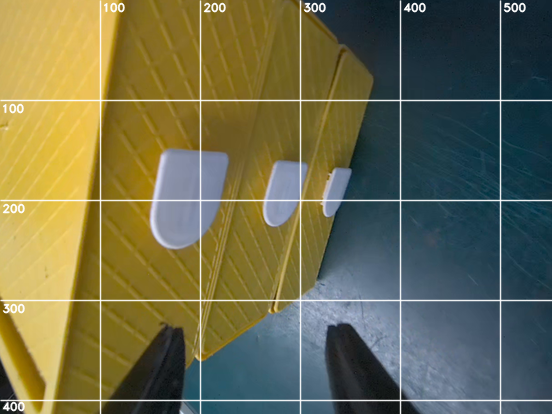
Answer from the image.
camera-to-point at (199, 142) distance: 12 cm
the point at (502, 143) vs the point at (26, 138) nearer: the point at (26, 138)
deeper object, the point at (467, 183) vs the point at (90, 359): the point at (467, 183)
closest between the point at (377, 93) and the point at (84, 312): the point at (84, 312)
